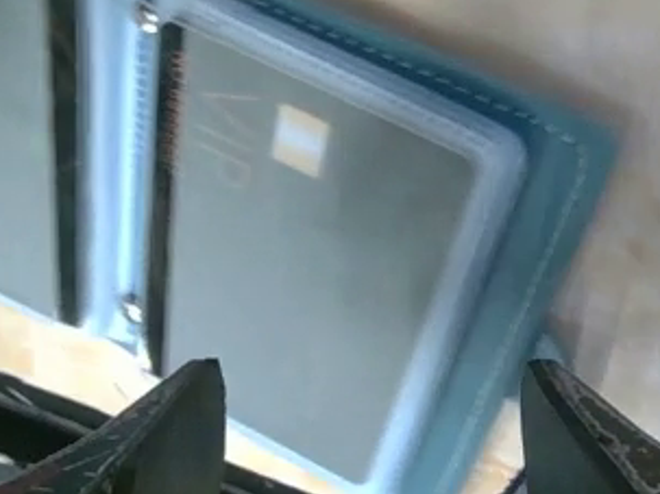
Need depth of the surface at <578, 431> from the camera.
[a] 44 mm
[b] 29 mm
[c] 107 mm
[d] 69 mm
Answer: c
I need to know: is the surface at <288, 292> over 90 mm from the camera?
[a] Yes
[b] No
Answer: a
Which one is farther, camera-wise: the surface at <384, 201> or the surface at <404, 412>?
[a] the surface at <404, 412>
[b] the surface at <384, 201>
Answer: a
